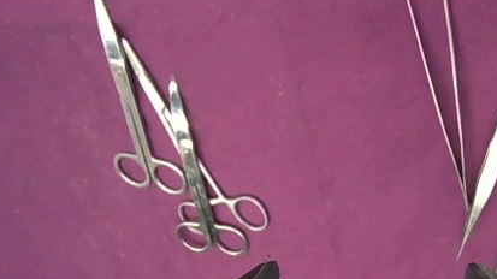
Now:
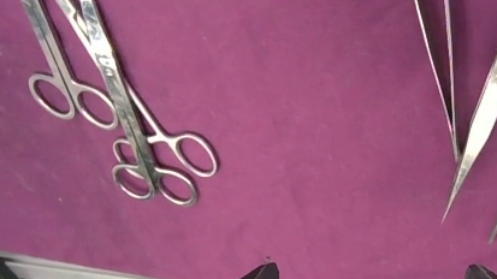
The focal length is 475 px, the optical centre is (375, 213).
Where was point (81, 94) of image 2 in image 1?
[157, 167]
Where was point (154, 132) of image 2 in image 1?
[216, 196]
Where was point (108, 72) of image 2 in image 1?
[185, 151]
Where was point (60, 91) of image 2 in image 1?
[140, 166]
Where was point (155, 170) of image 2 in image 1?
[214, 226]
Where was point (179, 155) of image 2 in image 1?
[236, 213]
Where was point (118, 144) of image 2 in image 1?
[183, 206]
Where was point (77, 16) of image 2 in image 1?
[165, 110]
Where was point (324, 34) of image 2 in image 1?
[362, 119]
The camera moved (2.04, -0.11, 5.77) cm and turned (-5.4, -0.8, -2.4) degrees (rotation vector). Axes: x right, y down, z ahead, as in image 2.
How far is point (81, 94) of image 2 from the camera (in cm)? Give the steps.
Match in image 1: (157, 167)
Lens distortion: small
Corrected for the turn = (157, 167) rotated by (5.4, 0.8, 2.4) degrees = (165, 113)
Parallax in x = 165 − 81 = 84 px
Pixels from centre = 165 − 375 = -210 px
Depth = (focal length × move right − pixels from centre × move ahead) ÷ parallax = (475 × 2.04 − (-210) × 5.77) ÷ 84 = (969 − (-1211.7)) ÷ 84 = 2180.7 ÷ 84 = 26.0 cm
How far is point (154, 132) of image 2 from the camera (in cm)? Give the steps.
Match in image 1: (216, 196)
Lens distortion: small
Corrected for the turn = (216, 196) rotated by (5.4, 0.8, 2.4) degrees = (224, 145)
Parallax in x = 224 − 154 = 70 px
Pixels from centre = 224 − 375 = -151 px
Depth = (focal length × move right − pixels from centre × move ahead) ÷ parallax = (475 × 2.04 − (-151) × 5.77) ÷ 70 = (969 − (-871.27)) ÷ 70 = 1840.27 ÷ 70 = 26.3 cm
